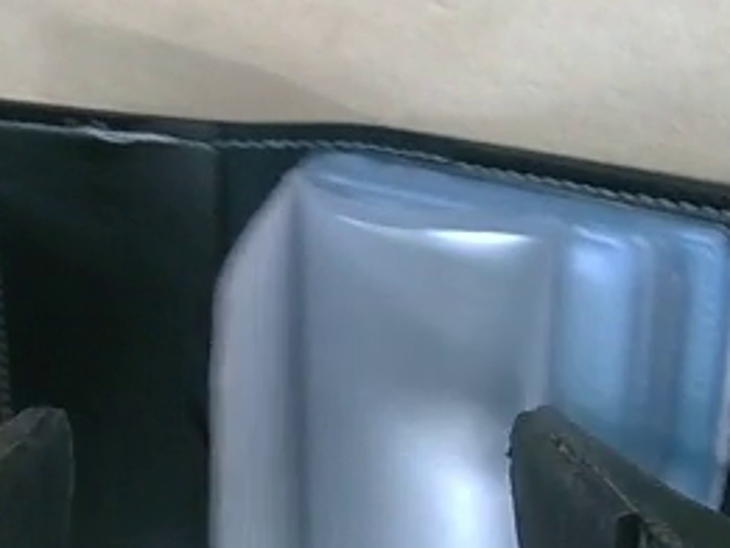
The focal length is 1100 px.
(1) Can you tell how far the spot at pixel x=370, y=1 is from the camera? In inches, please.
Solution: Estimated at 7.0 in.
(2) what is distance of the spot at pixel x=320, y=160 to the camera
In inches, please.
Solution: 7.0 in or so.
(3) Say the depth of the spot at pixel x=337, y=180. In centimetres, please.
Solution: Close to 17.0 cm.
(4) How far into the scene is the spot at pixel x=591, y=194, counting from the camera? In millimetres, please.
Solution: 160 mm.
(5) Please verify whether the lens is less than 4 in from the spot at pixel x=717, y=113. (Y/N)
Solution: N
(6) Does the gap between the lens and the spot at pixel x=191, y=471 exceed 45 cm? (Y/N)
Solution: N
